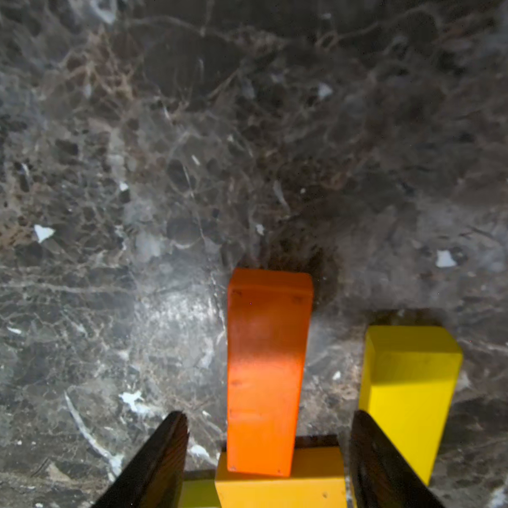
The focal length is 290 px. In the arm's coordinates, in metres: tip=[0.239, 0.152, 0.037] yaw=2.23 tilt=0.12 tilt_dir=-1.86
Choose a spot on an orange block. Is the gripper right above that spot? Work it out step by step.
Orange block: pixel (265, 370)
Going straight down, the gripper lands at: (270, 385)
Gap right in the picture ≈ -0.002 m
Gap up in the picture ≈ 0.006 m
Picture right, in the arm's axes = (cos(yaw), sin(yaw)) = (cos(2.23), sin(2.23)) = (-0.612, 0.790)
Picture up, in the arm's axes = (-sin(yaw), cos(yaw)) = (-0.790, -0.612)
Move = gap right × picture right + gap up × picture up = -0.002 × (-0.612, 0.790) + 0.006 × (-0.790, -0.612) = (-0.004, -0.005) m
Target = tip + move = (0.239, 0.152) + (-0.004, -0.005) = (0.235, 0.147) m
Length of the move = √((-0.004)² + (-0.005)²) = 0.006 m
Lined up (within 0.02 m)? 0.006 < 0.02, so yes
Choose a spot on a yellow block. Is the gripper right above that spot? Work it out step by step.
Yellow block: pixel (408, 387)
Going straight down, the gripper lands at: (270, 385)
Gap right in the picture ≈ 0.051 m
Gap up in the picture ≈ 0.002 m
Picture right, in the arm's axes = (cos(yaw), sin(yaw)) = (cos(2.23), sin(2.23)) = (-0.612, 0.790)
Picture up, in the arm's axes = (-sin(yaw), cos(yaw)) = (-0.790, -0.612)
Move = gap right × picture right + gap up × picture up = 0.051 × (-0.612, 0.790) + 0.002 × (-0.790, -0.612) = (-0.033, 0.039) m
Target = tip + move = (0.239, 0.152) + (-0.033, 0.039) = (0.206, 0.191) m
Length of the move = √((-0.033)² + 0.039²) = 0.051 m
Lined up (within 0.02 m)? 0.051 ≥ 0.02, so no
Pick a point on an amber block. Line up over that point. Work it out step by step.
Amber block: pixel (280, 488)
Going straight down, the gripper lands at: (270, 385)
Gap right in the picture ≈ 0.005 m
Gap up in the picture ≈ -0.057 m
Picture right, in the arm's axes = (cos(yaw), sin(yaw)) = (cos(2.23), sin(2.23)) = (-0.612, 0.790)
Picture up, in the arm's axes = (-sin(yaw), cos(yaw)) = (-0.790, -0.612)
Move = gap right × picture right + gap up × picture up = 0.005 × (-0.612, 0.790) + (-0.057) × (-0.790, -0.612) = (0.042, 0.039) m
Target = tip + move = (0.239, 0.152) + (0.042, 0.039) = (0.281, 0.191) m
Length of the move = √(0.042² + 0.039²) = 0.057 m
Lined up before moving (within 0.02 m)? 0.057 ≥ 0.02, so no
